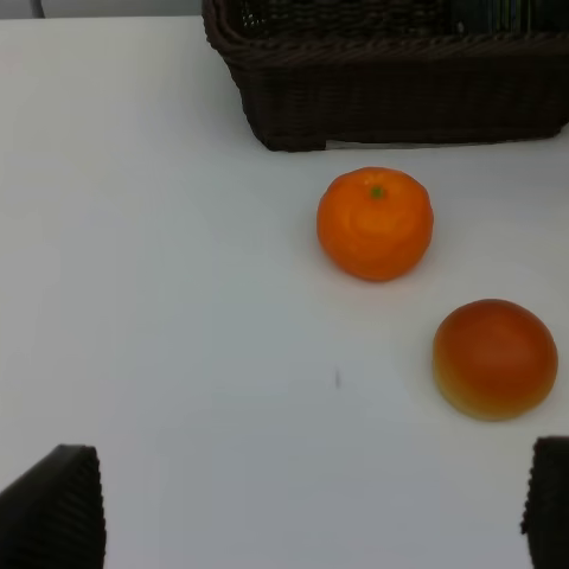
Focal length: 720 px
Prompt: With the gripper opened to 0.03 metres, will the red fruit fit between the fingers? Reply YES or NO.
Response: NO

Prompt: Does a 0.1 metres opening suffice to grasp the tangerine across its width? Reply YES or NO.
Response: YES

